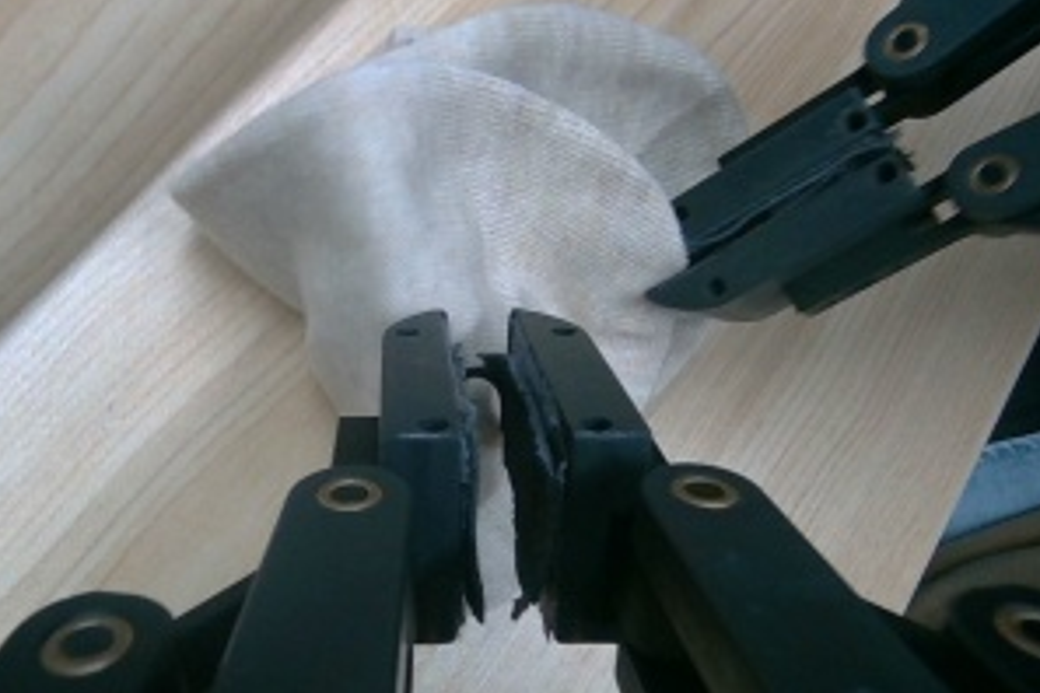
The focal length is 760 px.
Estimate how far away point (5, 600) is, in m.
0.121
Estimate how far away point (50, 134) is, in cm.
13.5
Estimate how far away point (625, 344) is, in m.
0.121
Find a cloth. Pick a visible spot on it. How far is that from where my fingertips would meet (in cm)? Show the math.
Where the fingertips would meet: at (491, 402), depth: about 11.2 cm
Cloth: at (456, 183), depth: about 9.9 cm
Ahead = object depth - fingertip depth = 9.9 - 11.2 = -1.3 cm
Right of the fingertips: about -0.6 cm
Down from the fingertips: about -2.9 cm
Distance = sqrt(ahead^2 + right^2 + down^2) = sqrt((-1.3)^2 + (-0.6)^2 + (-2.9)^2) = 3.2 cm
